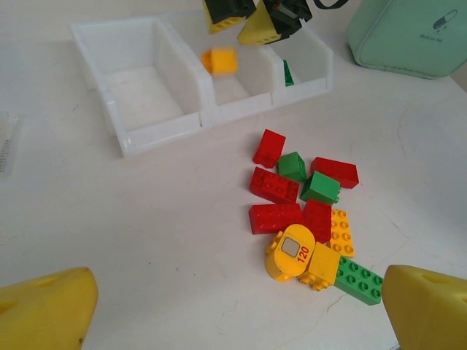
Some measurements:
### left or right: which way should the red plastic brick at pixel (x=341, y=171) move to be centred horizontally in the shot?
left

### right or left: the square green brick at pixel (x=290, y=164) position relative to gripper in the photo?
right

